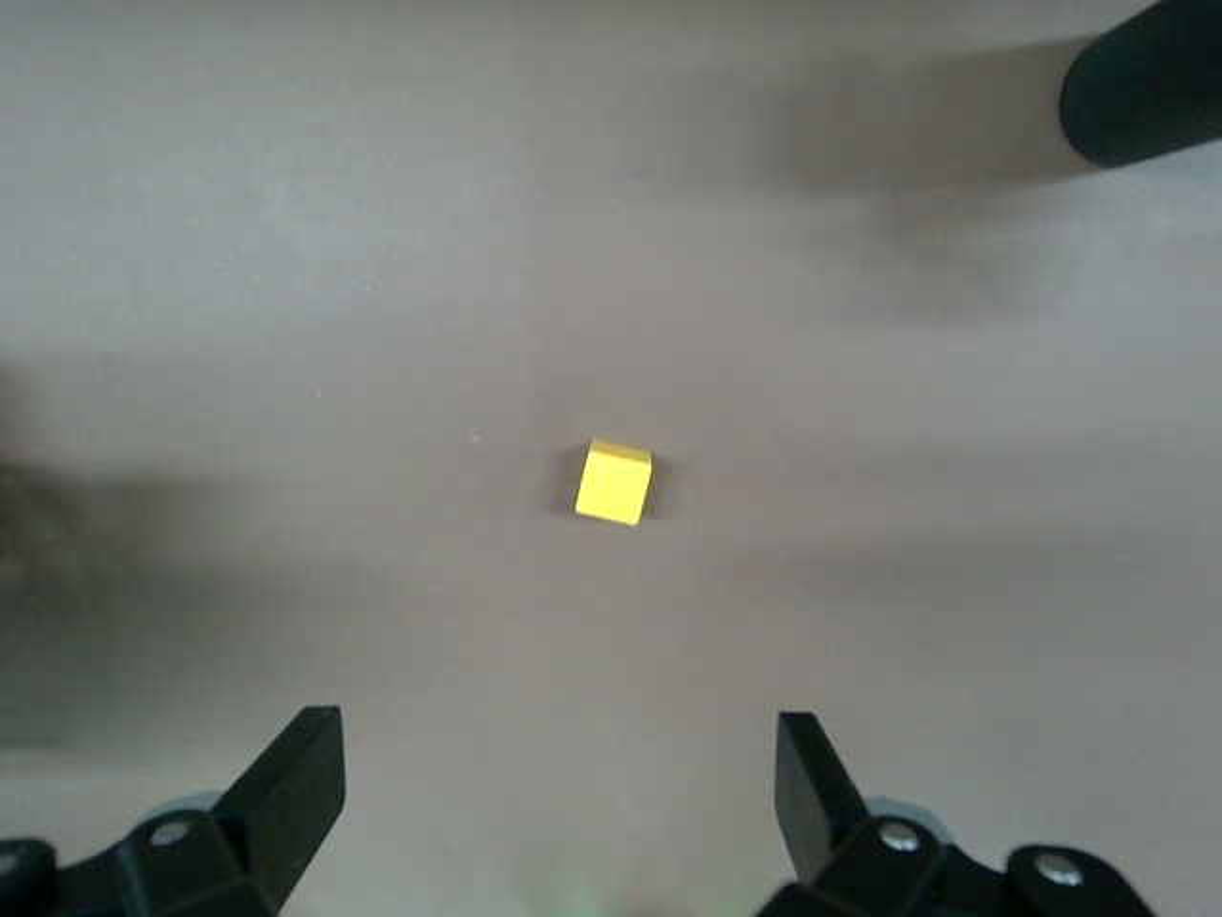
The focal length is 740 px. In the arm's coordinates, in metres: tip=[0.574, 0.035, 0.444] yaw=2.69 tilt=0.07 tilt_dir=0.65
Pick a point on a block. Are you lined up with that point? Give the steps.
Block: pixel (617, 472)
Spot straight below the gripper: (615, 434)
Offset right in the picture ≈ 0.002 m
Offset up in the picture ≈ -0.022 m
Picture right, in the arm's axes = (cos(yaw), sin(yaw)) = (cos(2.69), sin(2.69)) = (-0.900, 0.436)
Picture up, in the arm's axes = (-sin(yaw), cos(yaw)) = (-0.436, -0.900)
Move = offset right × picture right + offset up × picture up = 0.002 × (-0.900, 0.436) + (-0.022) × (-0.436, -0.900) = (0.008, 0.021) m
New position = tip + move = (0.574, 0.035) + (0.008, 0.021) = (0.582, 0.056) m
Length of the move = √(0.008² + 0.021²) = 0.022 m
Lined up (within 0.02 m)? 0.022 ≥ 0.02, so no
